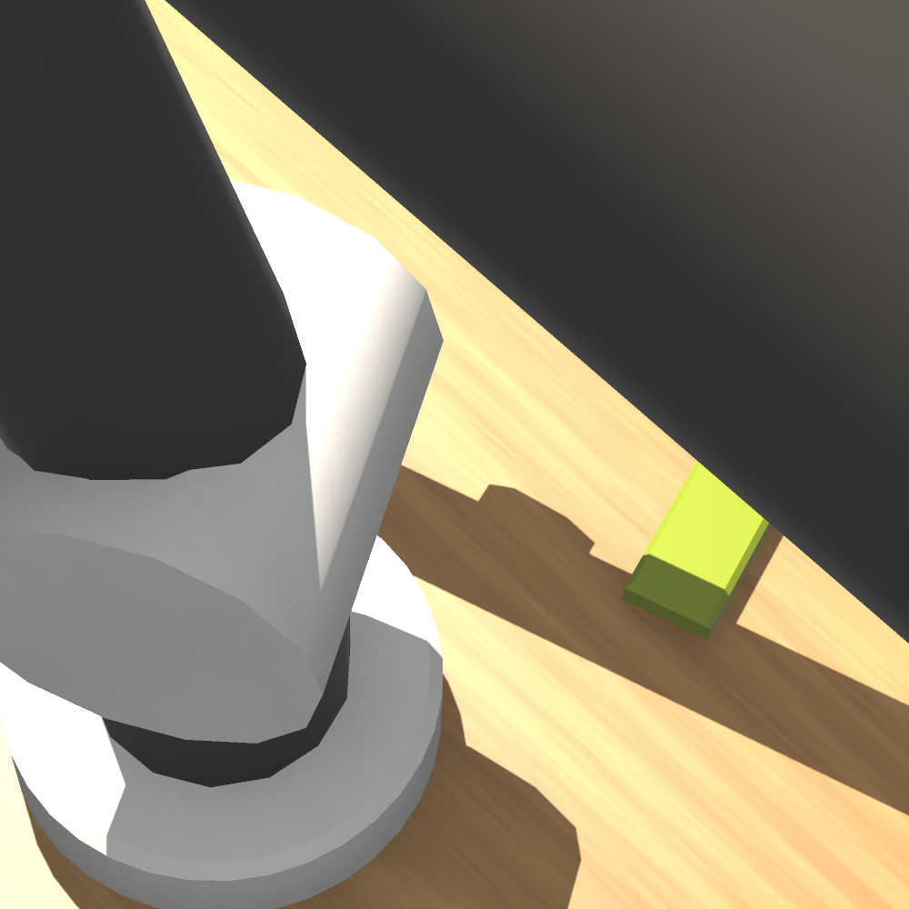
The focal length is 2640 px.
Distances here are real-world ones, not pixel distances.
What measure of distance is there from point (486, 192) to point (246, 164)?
595 mm

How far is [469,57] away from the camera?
32.2 cm

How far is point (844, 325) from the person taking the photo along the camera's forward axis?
1.036ft

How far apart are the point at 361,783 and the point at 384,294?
16.4 cm

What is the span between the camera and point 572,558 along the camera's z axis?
841mm

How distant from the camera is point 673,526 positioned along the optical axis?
2.735 feet

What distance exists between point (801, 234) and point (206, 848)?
0.470 metres

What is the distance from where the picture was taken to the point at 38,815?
2.545ft

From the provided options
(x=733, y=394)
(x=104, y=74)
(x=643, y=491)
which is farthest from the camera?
(x=643, y=491)

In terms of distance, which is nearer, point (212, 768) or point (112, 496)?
point (112, 496)

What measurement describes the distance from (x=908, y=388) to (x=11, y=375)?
314 millimetres

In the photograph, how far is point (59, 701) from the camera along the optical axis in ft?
2.532

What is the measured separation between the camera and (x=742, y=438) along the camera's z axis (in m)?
0.331

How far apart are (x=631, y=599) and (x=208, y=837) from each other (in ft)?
0.526

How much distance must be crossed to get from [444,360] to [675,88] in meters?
0.565

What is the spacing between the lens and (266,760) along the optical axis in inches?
29.54

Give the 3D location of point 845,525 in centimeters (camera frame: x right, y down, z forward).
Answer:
(4.9, 0.9, 33.0)

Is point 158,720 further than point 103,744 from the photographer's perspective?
No

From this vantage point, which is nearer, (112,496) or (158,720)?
(112,496)

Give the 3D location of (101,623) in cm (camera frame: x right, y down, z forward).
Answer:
(-8.6, 4.1, 64.6)

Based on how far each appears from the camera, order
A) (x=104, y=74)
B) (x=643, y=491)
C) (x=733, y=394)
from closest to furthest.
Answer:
(x=733, y=394) < (x=104, y=74) < (x=643, y=491)

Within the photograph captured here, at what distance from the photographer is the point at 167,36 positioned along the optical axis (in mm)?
947

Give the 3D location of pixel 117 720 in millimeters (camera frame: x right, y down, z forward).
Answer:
(-88, 70, 694)
